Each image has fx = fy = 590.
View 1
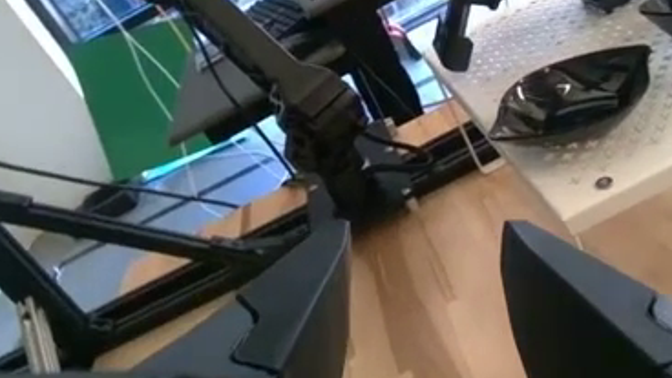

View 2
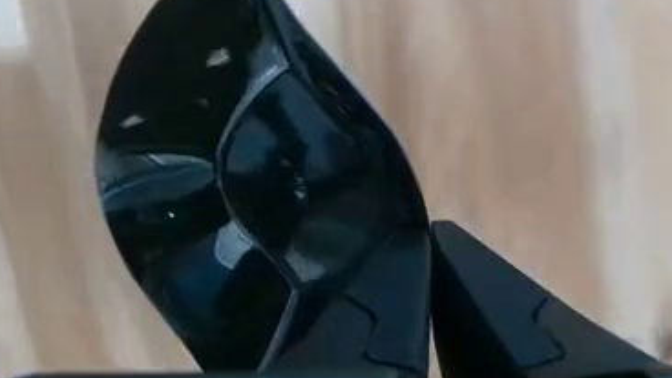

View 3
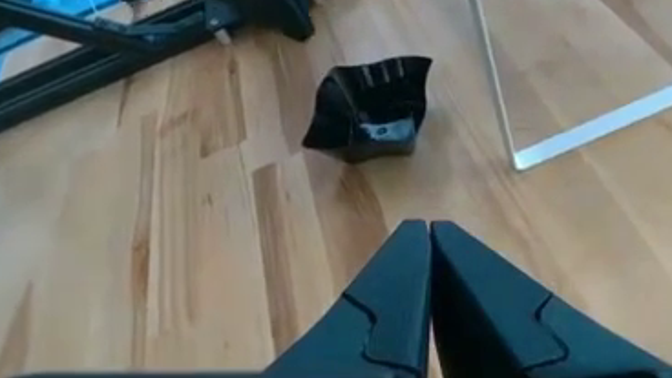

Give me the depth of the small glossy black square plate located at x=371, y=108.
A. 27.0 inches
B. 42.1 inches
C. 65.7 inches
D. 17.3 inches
D
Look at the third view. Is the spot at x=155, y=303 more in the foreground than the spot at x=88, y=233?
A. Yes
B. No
A
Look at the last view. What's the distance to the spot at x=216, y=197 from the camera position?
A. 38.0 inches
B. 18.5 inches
B
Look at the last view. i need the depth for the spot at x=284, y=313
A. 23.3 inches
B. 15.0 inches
B
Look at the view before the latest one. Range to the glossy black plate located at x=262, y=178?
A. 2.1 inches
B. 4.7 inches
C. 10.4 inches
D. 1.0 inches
B
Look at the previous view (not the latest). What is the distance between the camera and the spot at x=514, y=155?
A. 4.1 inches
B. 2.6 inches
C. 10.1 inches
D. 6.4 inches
D
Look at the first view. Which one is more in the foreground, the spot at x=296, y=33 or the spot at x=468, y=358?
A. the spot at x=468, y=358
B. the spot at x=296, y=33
A
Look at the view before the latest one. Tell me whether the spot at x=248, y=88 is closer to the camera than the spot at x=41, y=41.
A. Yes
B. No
A
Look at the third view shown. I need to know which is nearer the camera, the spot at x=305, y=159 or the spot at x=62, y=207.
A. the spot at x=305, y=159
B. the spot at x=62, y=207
A
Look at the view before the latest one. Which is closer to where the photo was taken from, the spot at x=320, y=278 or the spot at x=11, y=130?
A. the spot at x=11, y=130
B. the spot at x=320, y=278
B
